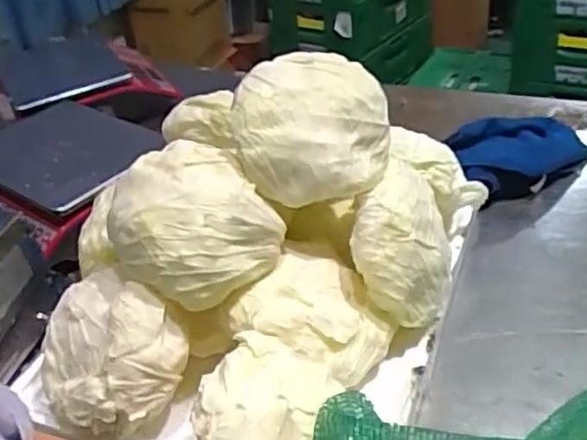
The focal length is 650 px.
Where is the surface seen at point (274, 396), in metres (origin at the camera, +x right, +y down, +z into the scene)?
(-0.016, 0.150, 0.551)

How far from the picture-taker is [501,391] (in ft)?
2.227

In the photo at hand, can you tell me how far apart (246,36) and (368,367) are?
2049 millimetres

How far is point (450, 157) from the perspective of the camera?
2.599ft

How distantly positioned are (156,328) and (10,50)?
1.271m

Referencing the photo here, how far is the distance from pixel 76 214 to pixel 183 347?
12.89 inches

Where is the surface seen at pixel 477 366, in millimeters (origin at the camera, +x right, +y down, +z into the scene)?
(202, 160, 707)

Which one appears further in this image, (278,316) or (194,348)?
(194,348)

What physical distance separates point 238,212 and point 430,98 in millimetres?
693

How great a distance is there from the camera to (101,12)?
1.988 meters

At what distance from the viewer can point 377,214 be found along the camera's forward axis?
25.42 inches

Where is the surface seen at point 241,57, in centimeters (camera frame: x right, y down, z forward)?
(-20.4, -63.3, 253.8)

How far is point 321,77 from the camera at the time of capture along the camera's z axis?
0.650 metres

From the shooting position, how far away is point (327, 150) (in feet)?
2.061

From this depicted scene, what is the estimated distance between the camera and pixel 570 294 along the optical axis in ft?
2.603

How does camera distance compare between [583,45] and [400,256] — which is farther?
[583,45]

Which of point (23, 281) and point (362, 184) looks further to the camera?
point (23, 281)

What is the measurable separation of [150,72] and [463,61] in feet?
5.026

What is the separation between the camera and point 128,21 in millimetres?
2101

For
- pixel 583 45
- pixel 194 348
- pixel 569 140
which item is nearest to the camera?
pixel 194 348

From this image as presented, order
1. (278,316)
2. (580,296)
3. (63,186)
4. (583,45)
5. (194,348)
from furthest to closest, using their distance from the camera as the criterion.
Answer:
(583,45) → (63,186) → (580,296) → (194,348) → (278,316)

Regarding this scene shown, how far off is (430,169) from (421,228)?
0.146m

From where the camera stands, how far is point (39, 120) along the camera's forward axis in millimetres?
1133
